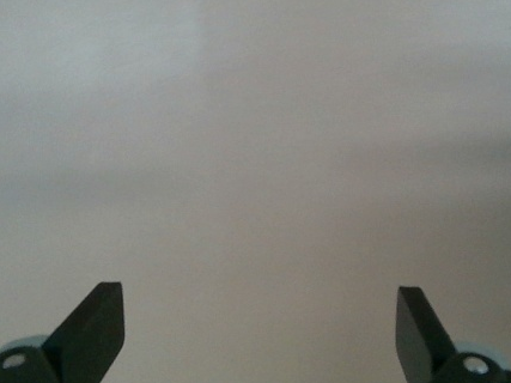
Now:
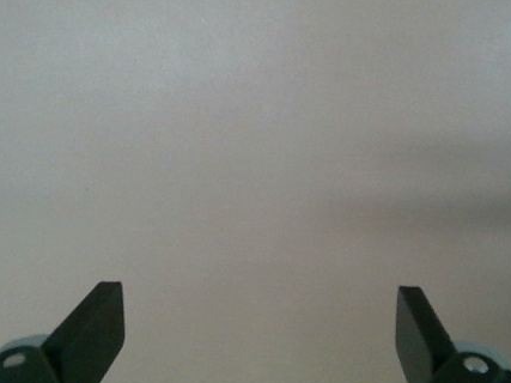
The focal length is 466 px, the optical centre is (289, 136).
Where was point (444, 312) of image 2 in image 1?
[306, 354]
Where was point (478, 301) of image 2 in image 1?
[340, 340]
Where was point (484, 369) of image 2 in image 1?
on the gripper
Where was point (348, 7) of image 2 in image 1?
[159, 38]
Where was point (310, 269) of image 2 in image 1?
[160, 320]
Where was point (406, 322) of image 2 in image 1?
on the gripper
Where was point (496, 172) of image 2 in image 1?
[344, 205]
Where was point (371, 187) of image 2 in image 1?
[211, 231]
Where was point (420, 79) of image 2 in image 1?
[248, 111]
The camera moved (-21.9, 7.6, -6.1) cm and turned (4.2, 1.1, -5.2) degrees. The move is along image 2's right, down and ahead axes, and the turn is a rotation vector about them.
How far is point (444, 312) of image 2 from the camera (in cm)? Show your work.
Same point in image 1: (306, 354)
Lens distortion: small
With the camera's turn undone = (306, 354) rotated by (-4.2, -1.1, 5.2) degrees = (275, 397)
Disparity in x = 275 - 444 = -169 px
Pixels from centre = 275 - 289 = -14 px
Depth = (focal length · move right - pixels from centre · move ahead) / disparity = (466 · (-21.9) - (-14) · (-6.1)) / (-169) = (-10205.4 - 85.4) / (-169) = -10290.8 / (-169) = 60.9 cm
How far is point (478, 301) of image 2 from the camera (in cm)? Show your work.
Same point in image 1: (340, 340)
Lens distortion: small
With the camera's turn undone = (340, 340) rotated by (-4.2, -1.1, 5.2) degrees = (312, 385)
Disparity in x = 312 - 478 = -166 px
Pixels from centre = 312 - 289 = 23 px
Depth = (focal length · move right - pixels from centre · move ahead) / disparity = (466 · (-21.9) - 23 · (-6.1)) / (-166) = (-10205.4 - (-140.3)) / (-166) = -10065.1 / (-166) = 60.6 cm
